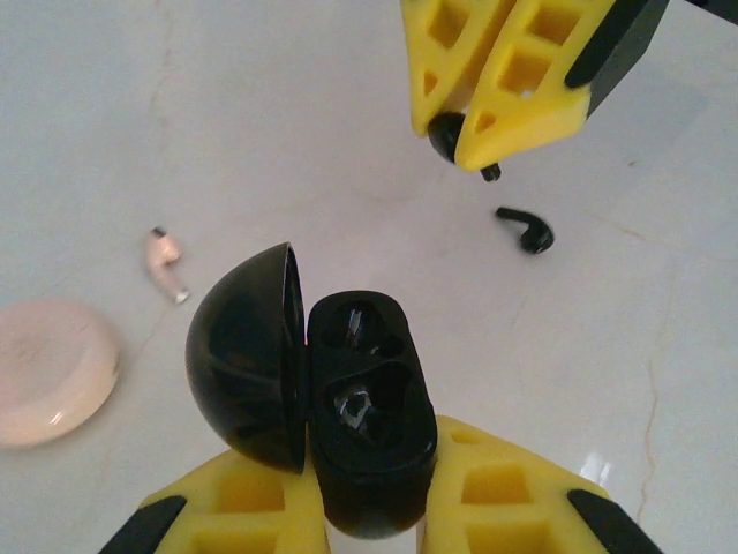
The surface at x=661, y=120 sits 31.4 centimeters from the camera.
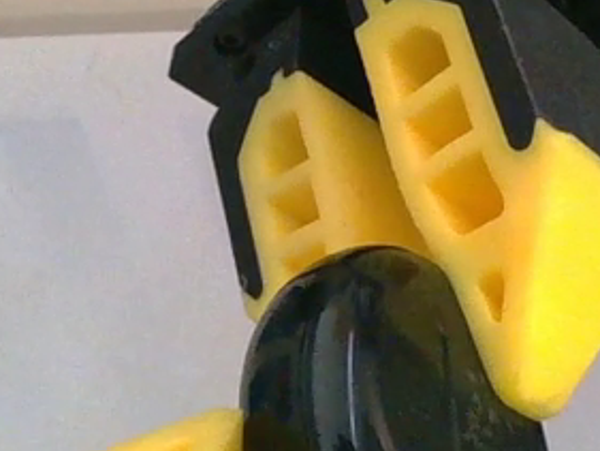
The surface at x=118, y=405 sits 40.3 centimeters from the camera.
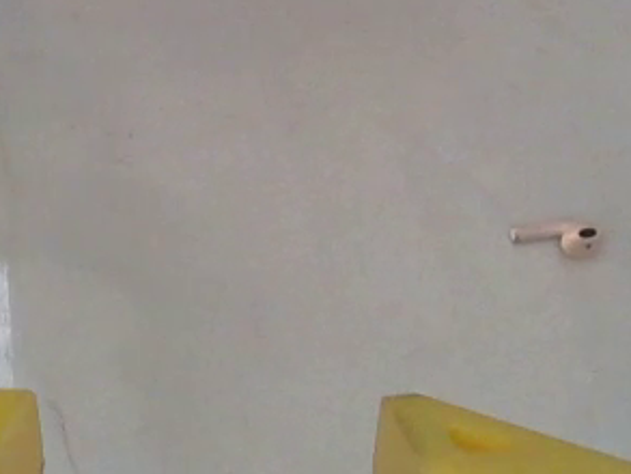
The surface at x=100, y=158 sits 37.1 centimeters from the camera.
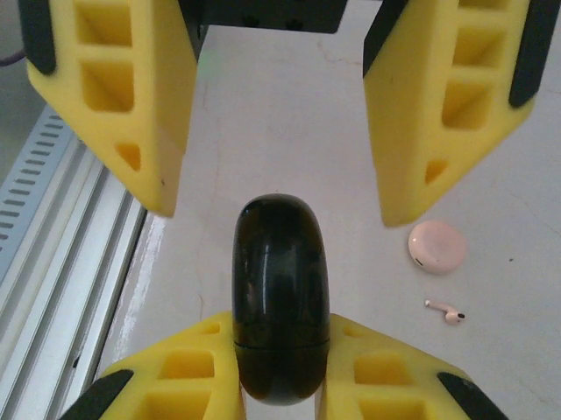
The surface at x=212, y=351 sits 7.1 centimeters from the camera.
